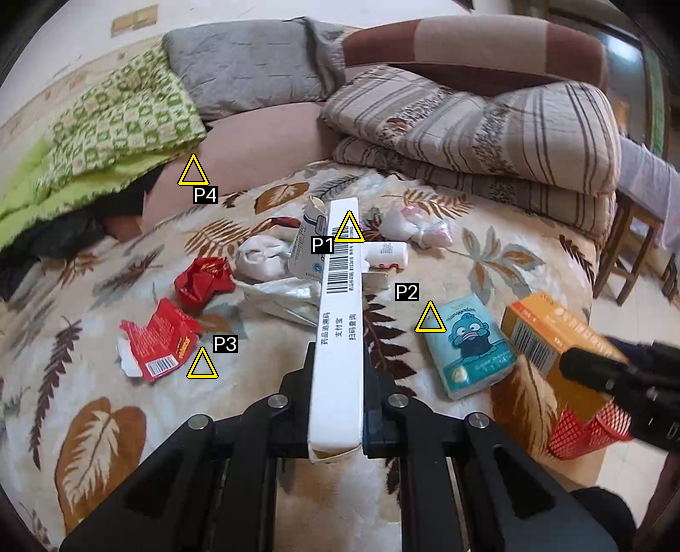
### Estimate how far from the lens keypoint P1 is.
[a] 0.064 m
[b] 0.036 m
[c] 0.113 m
c

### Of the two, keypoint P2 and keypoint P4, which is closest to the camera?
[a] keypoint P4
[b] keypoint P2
b

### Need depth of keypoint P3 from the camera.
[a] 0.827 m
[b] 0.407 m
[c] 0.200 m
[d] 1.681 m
c

